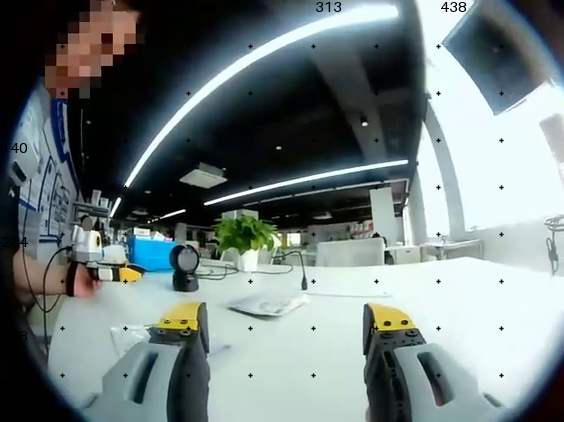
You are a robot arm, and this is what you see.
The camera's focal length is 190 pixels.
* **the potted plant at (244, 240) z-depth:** 3 ft
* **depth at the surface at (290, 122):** 9 ft
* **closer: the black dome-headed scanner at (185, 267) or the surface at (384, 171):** the black dome-headed scanner at (185, 267)
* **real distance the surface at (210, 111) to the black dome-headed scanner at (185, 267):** 9 ft
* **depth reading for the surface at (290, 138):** 10 ft
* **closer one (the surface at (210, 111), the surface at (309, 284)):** the surface at (309, 284)
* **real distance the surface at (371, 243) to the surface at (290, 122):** 8 ft
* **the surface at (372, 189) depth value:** 17 ft
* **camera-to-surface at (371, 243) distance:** 4 ft
